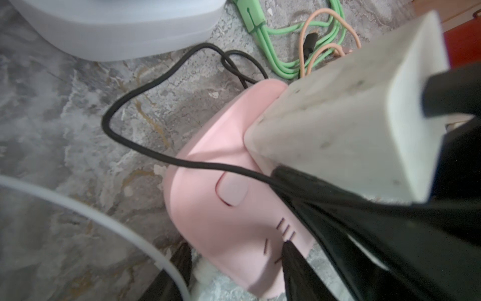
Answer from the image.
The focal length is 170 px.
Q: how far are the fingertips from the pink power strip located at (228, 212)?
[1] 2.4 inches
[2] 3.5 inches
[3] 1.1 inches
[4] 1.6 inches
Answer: 3
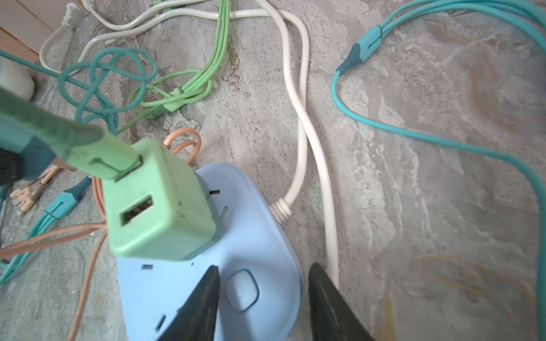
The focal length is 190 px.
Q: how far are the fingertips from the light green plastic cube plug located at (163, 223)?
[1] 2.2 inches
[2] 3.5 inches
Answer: 1
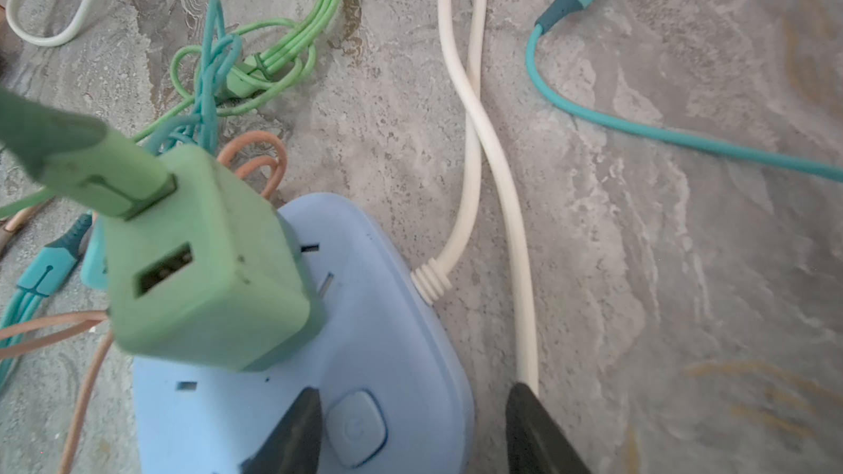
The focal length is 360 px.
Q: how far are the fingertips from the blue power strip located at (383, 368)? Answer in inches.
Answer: 0.4 inches
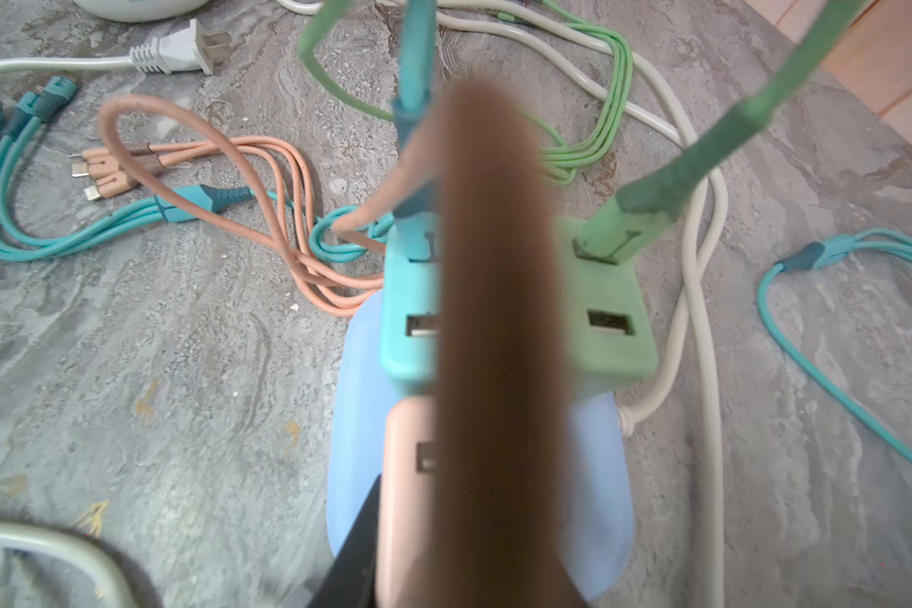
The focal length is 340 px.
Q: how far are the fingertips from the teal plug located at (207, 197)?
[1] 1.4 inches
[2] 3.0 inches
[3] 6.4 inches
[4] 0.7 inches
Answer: 3
